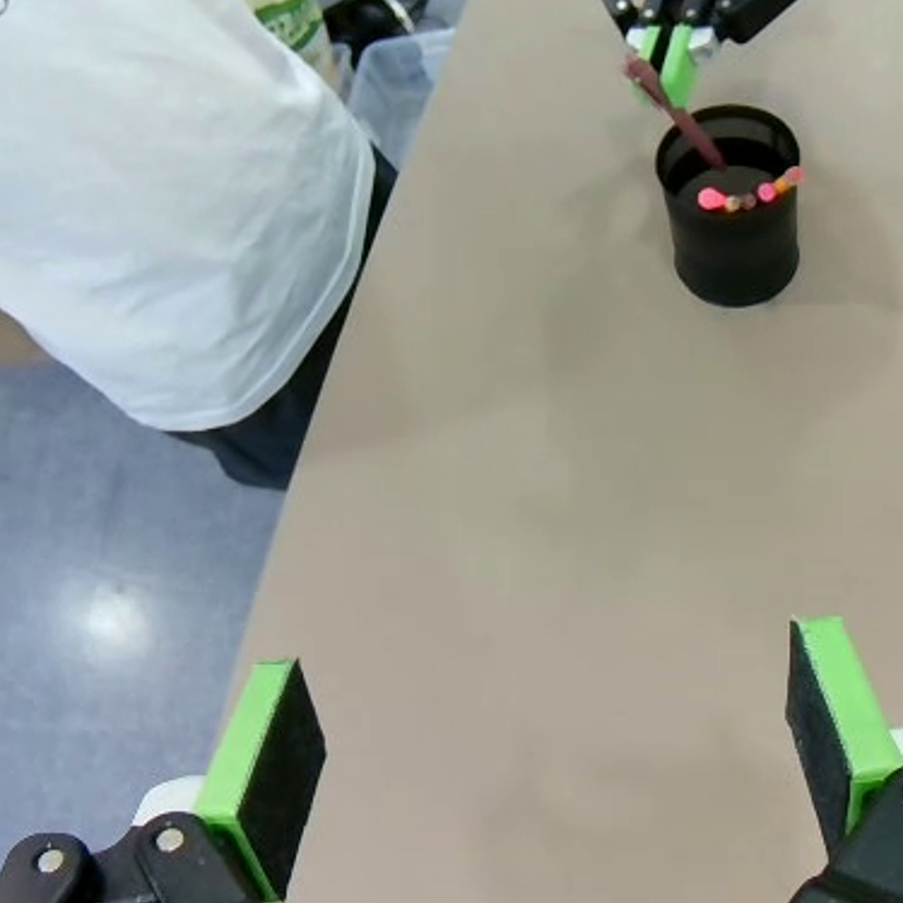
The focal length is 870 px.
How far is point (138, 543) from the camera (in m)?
1.73
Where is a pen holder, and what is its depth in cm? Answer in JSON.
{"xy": [735, 258], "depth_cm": 50.4}
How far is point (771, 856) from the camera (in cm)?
41.3
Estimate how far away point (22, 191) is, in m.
0.52
